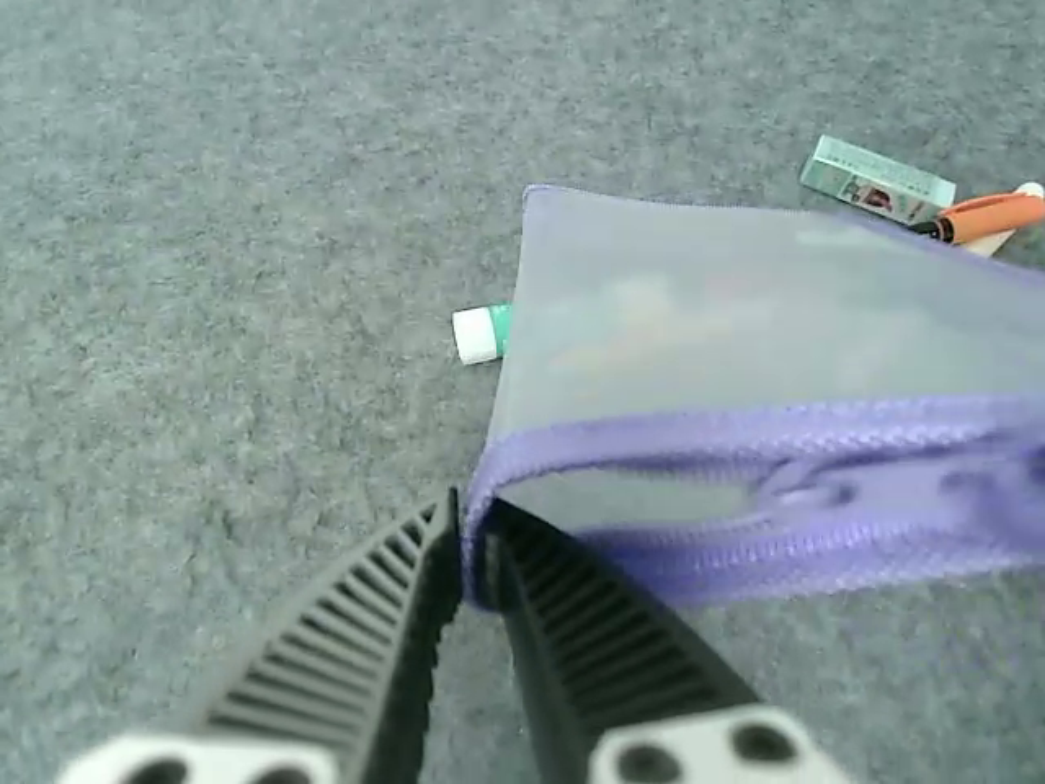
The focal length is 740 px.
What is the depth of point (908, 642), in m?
0.24
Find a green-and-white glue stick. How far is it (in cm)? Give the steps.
Location: (480, 327)
Endpoints: (479, 307), (489, 360)
Size in pixels = √((489 − 479)² + (360 − 307)²) = 54 px
Physical size ≈ 2.0 cm
Distance = focal length × physical size ÷ size in pixels = 740 × 2.0 ÷ 54 = 27.4 cm
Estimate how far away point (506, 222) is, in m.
0.31
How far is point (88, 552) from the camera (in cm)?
24.2
